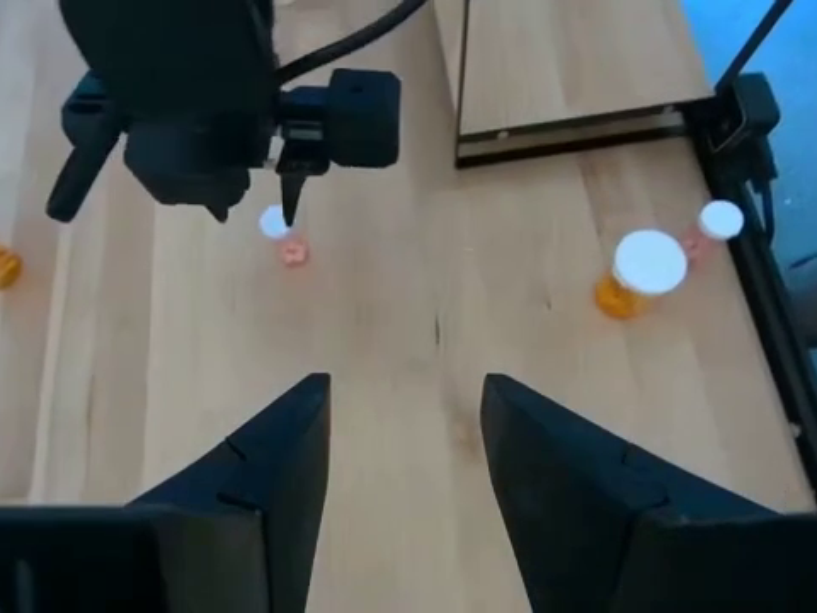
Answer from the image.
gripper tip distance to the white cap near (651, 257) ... 32.0 centimetres
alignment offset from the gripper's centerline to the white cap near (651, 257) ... 18.5 centimetres right, then 3.5 centimetres down
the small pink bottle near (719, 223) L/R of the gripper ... right
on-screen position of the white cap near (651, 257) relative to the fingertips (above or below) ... above
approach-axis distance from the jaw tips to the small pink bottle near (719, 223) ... 27.3 centimetres
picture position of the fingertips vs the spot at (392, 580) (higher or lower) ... higher
